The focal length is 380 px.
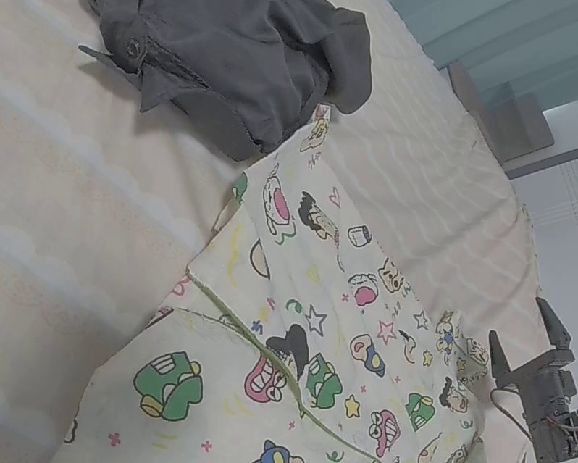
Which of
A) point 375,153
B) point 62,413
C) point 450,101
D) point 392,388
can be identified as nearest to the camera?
point 62,413

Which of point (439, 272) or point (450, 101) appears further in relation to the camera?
point (450, 101)

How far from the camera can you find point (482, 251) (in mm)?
718

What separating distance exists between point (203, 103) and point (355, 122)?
31.6 cm

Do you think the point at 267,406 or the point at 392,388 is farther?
the point at 392,388

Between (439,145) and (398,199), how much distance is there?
1.162 feet

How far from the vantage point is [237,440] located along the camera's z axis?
8.82 inches

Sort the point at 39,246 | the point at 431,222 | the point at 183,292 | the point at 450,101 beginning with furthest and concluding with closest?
the point at 450,101 → the point at 431,222 → the point at 183,292 → the point at 39,246

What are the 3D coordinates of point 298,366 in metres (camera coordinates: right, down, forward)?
(0.009, 0.101, 0.272)

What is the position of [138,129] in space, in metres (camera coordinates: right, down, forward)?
(-0.102, -0.075, 0.251)

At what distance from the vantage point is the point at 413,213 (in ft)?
1.89

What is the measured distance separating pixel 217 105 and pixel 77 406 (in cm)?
20.4

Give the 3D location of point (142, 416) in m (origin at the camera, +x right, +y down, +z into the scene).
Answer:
(-0.081, 0.102, 0.181)

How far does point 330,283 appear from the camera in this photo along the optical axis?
0.34m

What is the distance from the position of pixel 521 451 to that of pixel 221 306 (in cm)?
70.5

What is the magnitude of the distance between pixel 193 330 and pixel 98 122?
15.1 cm

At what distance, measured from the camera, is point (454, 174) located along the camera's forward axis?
0.81 meters

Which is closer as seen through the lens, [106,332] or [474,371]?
[106,332]

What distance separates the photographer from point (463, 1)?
1.24m

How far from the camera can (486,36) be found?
53.31 inches

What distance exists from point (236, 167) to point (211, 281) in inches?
4.40

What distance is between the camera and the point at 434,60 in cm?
149.2

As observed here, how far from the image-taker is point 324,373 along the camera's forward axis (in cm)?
30.7
